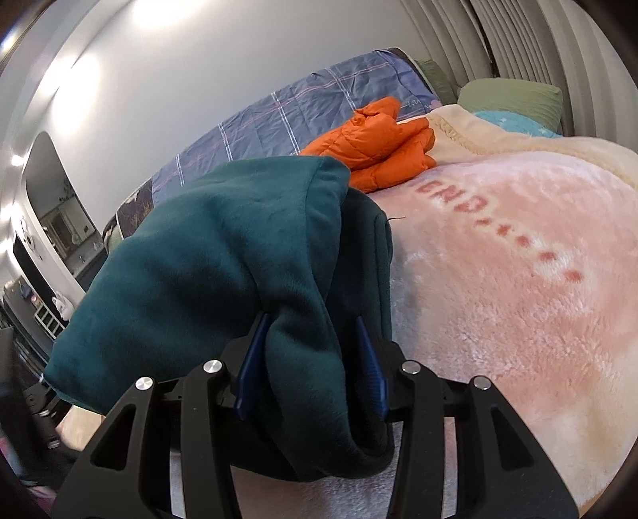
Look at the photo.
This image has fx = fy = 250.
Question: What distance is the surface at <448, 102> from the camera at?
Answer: Depth: 88.3 cm.

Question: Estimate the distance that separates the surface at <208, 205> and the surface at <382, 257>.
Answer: Around 10.9 cm, point to point.

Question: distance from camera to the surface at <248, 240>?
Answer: I'd say 11.9 cm.

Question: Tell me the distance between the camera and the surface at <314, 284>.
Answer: About 10.9 cm.

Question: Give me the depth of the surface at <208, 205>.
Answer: 13.5 cm or so.

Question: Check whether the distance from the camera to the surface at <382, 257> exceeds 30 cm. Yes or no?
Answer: No.

